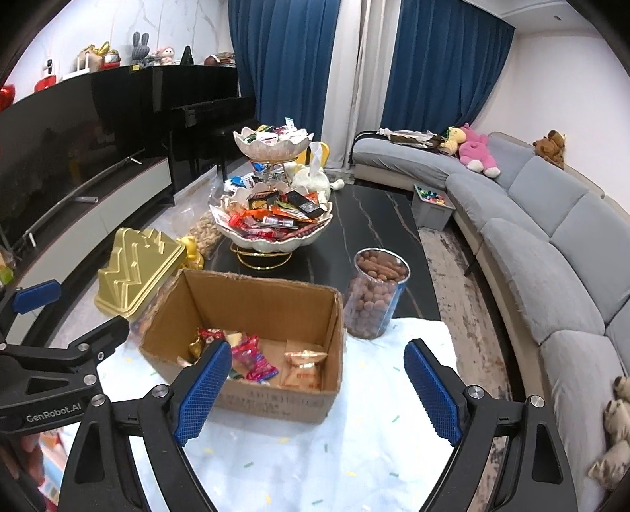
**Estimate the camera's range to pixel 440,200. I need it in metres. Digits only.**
1.6

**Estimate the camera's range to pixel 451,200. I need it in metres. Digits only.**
1.6

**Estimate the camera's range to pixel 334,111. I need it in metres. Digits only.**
2.1

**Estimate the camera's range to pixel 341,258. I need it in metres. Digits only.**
0.6

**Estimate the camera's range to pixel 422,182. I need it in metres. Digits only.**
1.7

